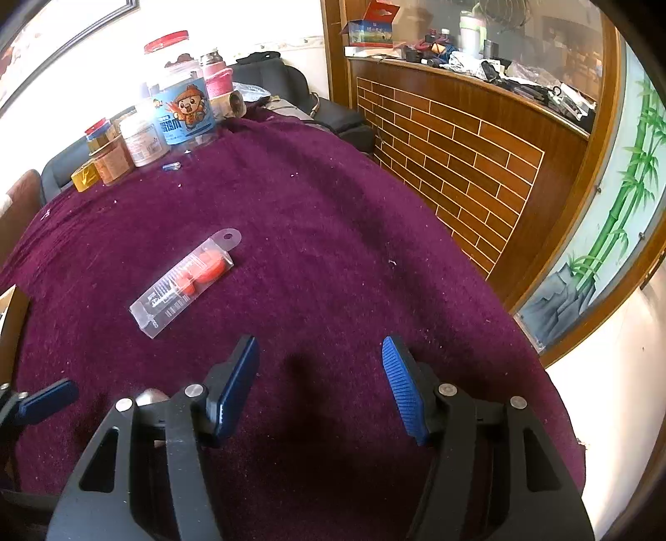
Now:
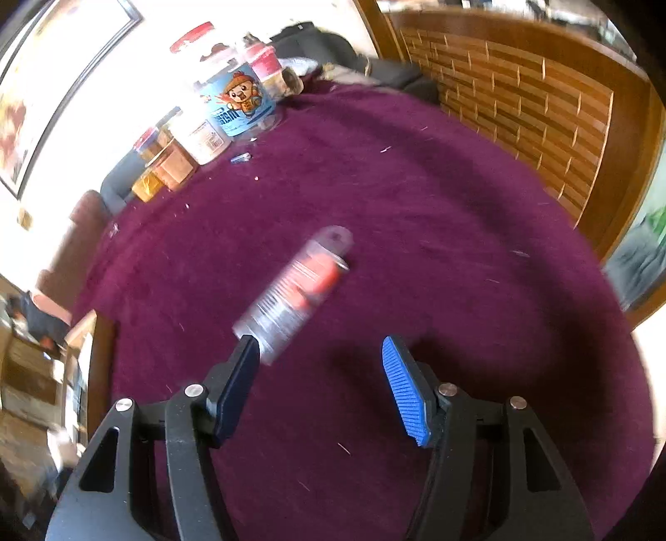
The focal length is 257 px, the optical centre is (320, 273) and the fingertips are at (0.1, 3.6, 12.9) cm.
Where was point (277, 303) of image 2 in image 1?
[169, 288]
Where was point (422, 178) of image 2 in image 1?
[318, 200]
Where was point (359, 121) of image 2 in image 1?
[281, 148]
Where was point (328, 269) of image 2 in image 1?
[216, 261]
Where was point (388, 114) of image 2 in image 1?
[308, 146]
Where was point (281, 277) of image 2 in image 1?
[177, 266]
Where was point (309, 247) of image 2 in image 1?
[206, 243]
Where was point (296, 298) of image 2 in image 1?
[185, 283]
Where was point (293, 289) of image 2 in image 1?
[185, 276]
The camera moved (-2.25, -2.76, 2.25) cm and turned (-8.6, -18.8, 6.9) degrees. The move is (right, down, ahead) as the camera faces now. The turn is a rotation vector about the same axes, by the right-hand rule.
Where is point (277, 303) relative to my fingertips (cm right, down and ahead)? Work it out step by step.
Same point in image 1: (169, 288)
Lens distortion: too large to triangulate
Depth by eye ≈ 17.3 cm
Right of the camera = (x - centre x) * depth / focal length = (277 - 320) * 17.3 / 257 = -2.9 cm
Down from the camera = (y - centre y) * depth / focal length = (303 - 273) * 17.3 / 257 = 2.0 cm
Offset = (right, down, depth) - fingertips = (-2.9, 2.0, 17.3) - (0.1, 3.6, 12.9) = (-3.0, -1.6, 4.4) cm
Between the fingers? no
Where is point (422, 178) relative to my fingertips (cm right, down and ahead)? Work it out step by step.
Same point in image 1: (318, 200)
Lens distortion: too large to triangulate
Depth by eye ≈ 18.8 cm
Right of the camera ≈ 8.4 cm
Down from the camera ≈ -7.8 cm
Offset = (right, down, depth) - fingertips = (8.4, -7.8, 18.8) - (0.1, 3.6, 12.9) = (8.3, -11.4, 5.9) cm
Between the fingers? no
